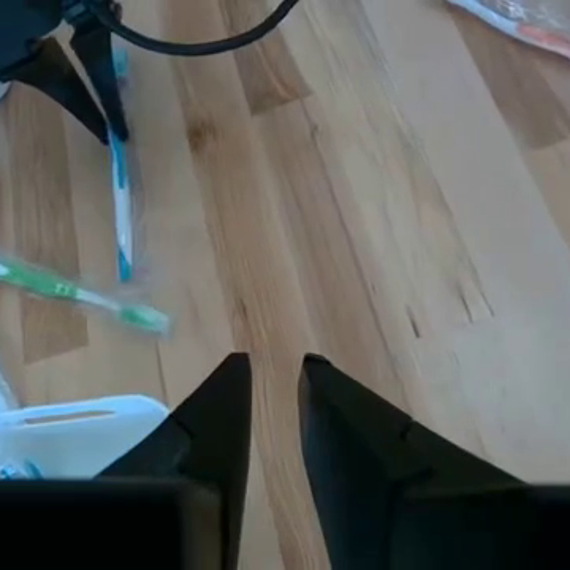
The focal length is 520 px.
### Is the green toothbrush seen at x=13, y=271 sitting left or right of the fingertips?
left

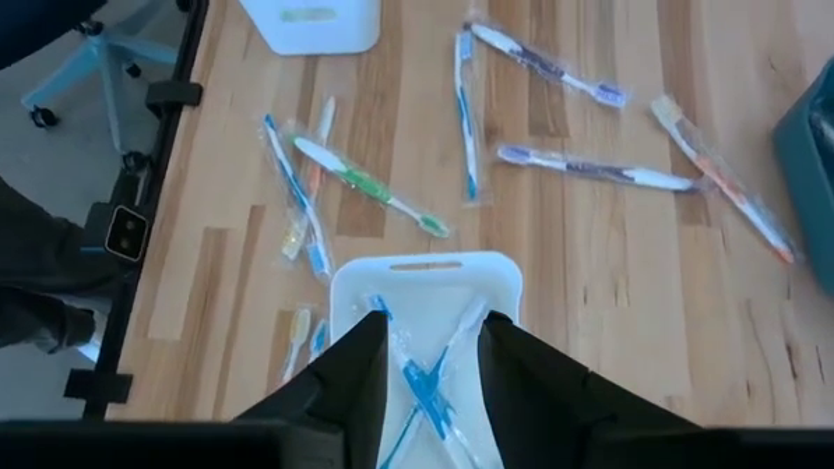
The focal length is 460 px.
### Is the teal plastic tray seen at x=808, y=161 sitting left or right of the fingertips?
right

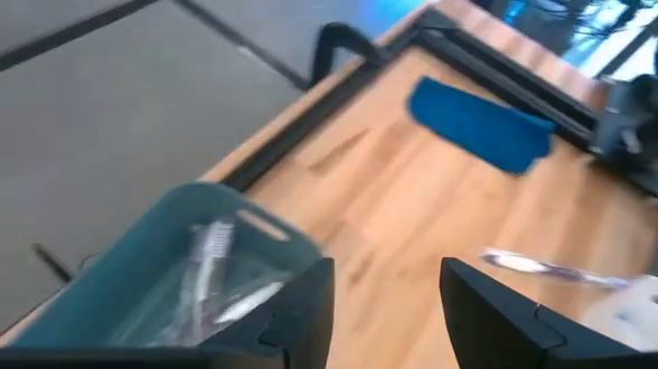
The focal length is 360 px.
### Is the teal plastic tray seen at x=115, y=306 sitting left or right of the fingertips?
left

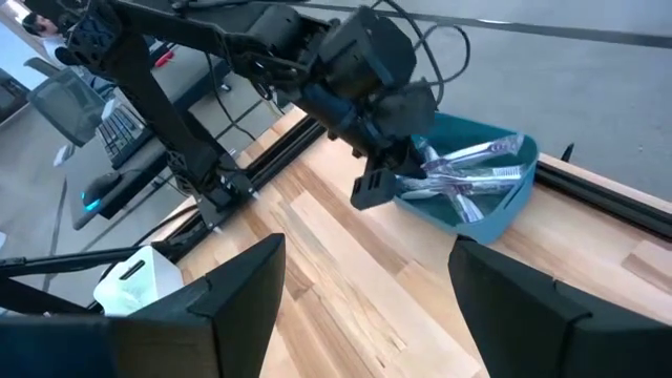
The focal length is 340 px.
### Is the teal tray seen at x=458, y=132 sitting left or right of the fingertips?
right

